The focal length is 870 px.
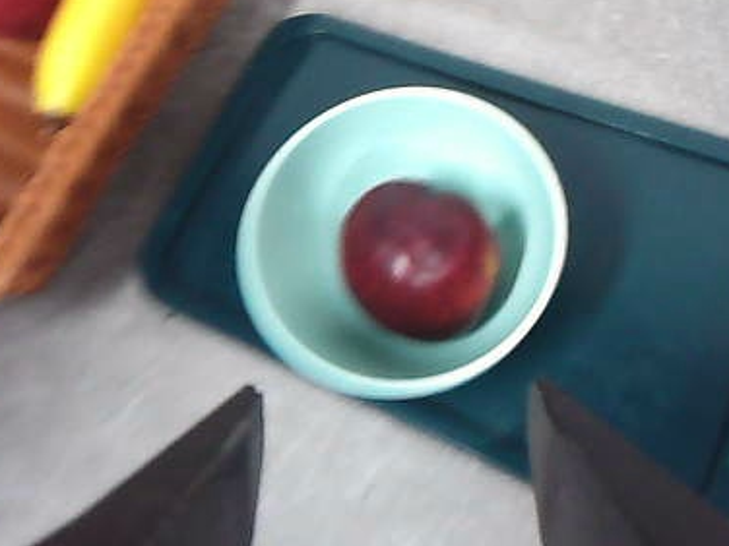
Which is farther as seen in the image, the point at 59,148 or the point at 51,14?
the point at 51,14

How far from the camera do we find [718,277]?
342mm

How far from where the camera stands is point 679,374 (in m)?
0.334

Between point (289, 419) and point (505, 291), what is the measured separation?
10.4 centimetres

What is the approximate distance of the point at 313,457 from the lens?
361mm

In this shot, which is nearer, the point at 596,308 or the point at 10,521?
the point at 596,308

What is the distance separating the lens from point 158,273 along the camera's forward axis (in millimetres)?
398

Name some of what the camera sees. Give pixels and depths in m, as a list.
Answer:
- plum [421, 258]: 0.313 m
- dark rectangular tray [687, 304]: 0.342 m
- pale green bowl [287, 273]: 0.345 m

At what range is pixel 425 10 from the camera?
1.372 feet

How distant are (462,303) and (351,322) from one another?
0.183ft

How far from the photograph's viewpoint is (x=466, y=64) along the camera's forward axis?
39.8 centimetres

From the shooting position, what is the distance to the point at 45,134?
432 millimetres

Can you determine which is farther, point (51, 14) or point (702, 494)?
point (51, 14)

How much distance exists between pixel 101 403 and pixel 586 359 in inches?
8.13

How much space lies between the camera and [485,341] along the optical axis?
1.062 feet

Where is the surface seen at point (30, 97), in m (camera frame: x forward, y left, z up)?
(0.442, 0.169, 0.089)

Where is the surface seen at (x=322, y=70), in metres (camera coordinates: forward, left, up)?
(0.417, 0.020, 0.098)

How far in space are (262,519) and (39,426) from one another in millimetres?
110
